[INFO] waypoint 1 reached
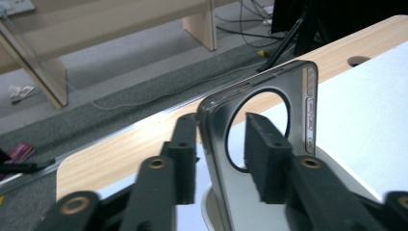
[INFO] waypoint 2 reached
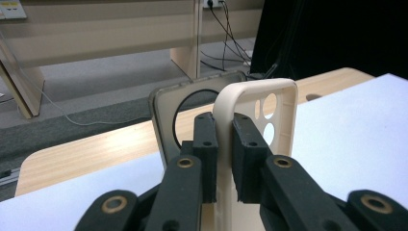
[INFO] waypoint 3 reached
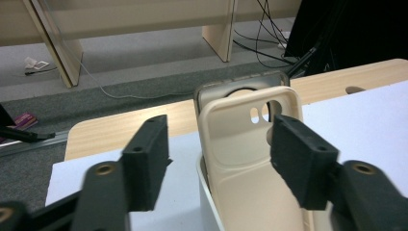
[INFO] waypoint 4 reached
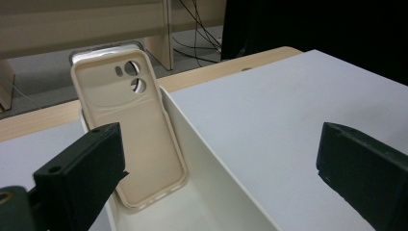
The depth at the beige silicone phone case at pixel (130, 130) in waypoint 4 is 0.24 metres.
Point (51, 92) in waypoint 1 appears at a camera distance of 1.37 metres.
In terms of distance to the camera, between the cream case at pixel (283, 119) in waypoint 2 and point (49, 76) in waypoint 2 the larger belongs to point (49, 76) in waypoint 2.
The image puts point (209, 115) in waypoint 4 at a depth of 0.37 metres.
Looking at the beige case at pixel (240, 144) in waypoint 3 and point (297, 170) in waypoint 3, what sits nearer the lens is point (297, 170) in waypoint 3.
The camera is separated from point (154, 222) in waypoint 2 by 0.05 metres.
